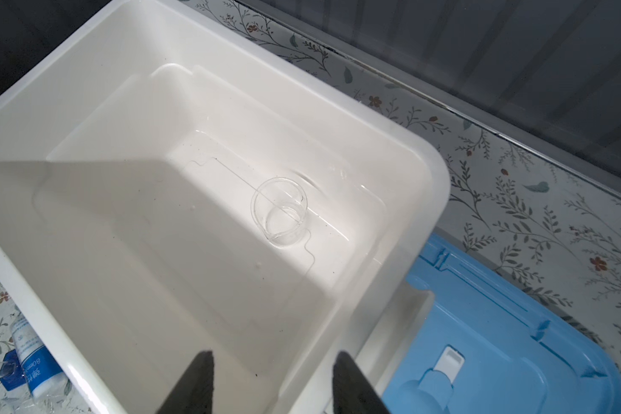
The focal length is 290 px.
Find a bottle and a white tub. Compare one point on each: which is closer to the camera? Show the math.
Bottle: pixel (46, 377), depth ≈ 29.7 cm
White tub: pixel (96, 181), depth ≈ 33.4 cm
Depths: 29.7 < 33.4
Closer: bottle
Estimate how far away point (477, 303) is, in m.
0.300
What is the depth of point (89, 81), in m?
0.277
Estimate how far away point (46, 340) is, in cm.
16.7
